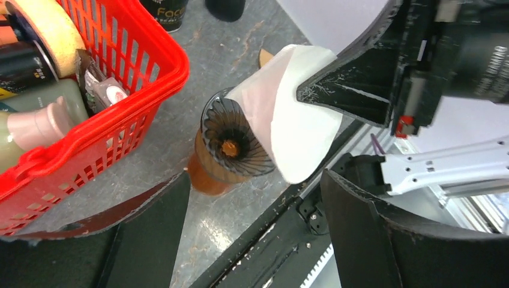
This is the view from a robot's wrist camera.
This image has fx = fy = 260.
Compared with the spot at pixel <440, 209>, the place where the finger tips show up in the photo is higher.
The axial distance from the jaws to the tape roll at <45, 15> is 234 millimetres.
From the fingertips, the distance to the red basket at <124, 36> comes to 236 millimetres.
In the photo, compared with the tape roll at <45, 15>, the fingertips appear lower.
